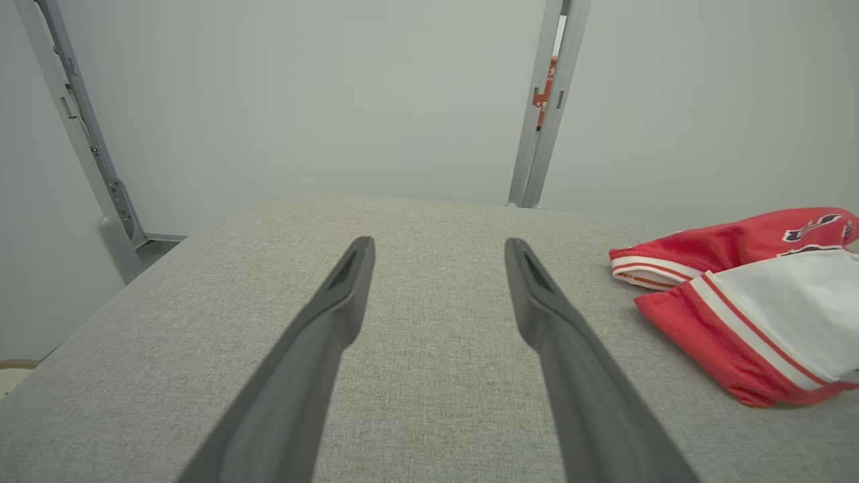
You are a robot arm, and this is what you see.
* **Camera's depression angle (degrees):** 33
